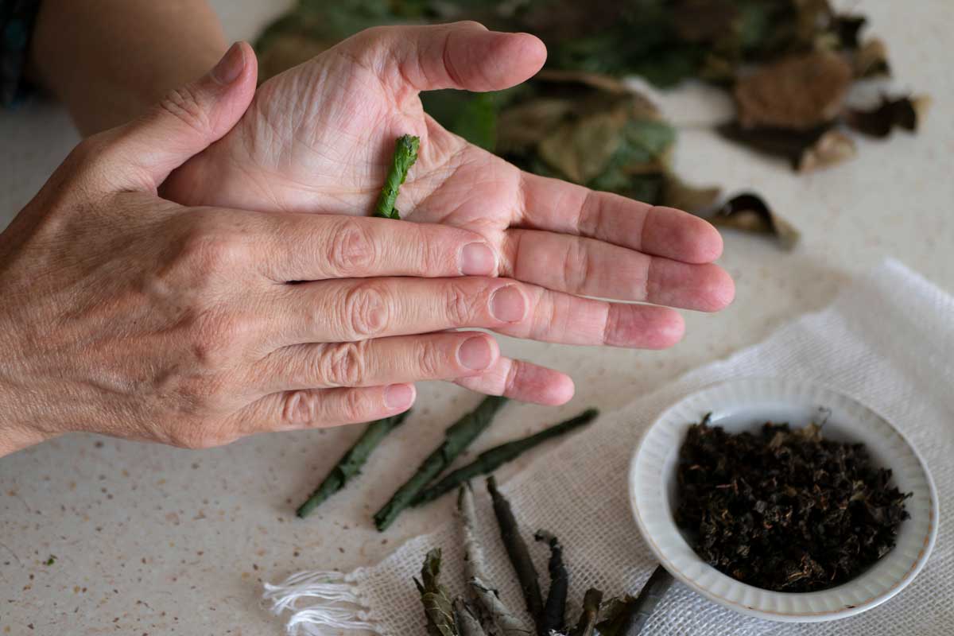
**How long do you think the rolled leaf seen at [501, 455] is? (in centimeters) Answer in a sentence.**
In the real world, the longest dimension of the rolled leaf seen at [501, 455] is about 8.0 centimeters.

**Is the width of the white ceramic bowl above 5 centimeters?**
yes

**Estimate the camera's range to the rolled leaf seen at [501, 455]. (in centimeters) Answer in a sentence.**
Seen from the camera, the rolled leaf seen at [501, 455] lies at a depth of 51.3 centimeters.

**How much jaw opening does the pile of dried leaves seen at [785, 506] require? (in centimeters) Answer in a sentence.**
The pile of dried leaves seen at [785, 506] has a width of 7.8 centimeters.

**Find the depth of the white ceramic bowl. (in centimeters) Answer in a sentence.**
The photo places the white ceramic bowl at a depth of 49.8 centimeters.

